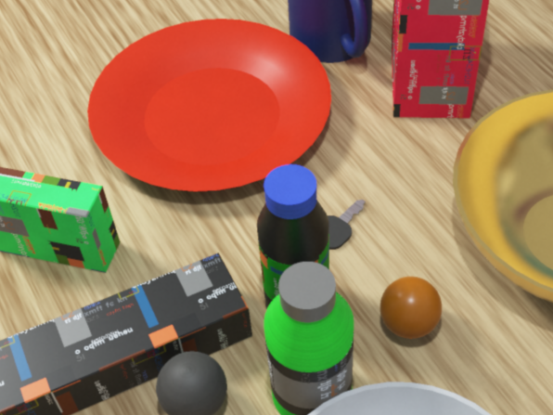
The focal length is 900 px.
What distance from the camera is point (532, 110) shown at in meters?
0.648

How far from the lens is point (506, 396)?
0.556 m

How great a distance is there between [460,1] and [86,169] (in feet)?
0.992

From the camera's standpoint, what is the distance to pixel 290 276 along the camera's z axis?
18.78 inches

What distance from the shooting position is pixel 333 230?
25.22 inches

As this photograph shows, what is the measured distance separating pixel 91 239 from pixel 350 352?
198 millimetres

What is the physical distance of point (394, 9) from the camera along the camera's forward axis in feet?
2.348

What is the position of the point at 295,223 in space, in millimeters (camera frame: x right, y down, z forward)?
(11, 9, 520)

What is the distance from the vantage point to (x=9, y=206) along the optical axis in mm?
597

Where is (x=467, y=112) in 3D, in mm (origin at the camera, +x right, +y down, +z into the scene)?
(149, -74, 701)

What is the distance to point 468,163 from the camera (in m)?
0.623

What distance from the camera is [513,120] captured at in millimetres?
646

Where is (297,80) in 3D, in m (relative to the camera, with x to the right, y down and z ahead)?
(0.017, -0.102, 0.725)

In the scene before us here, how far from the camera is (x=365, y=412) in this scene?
531 mm
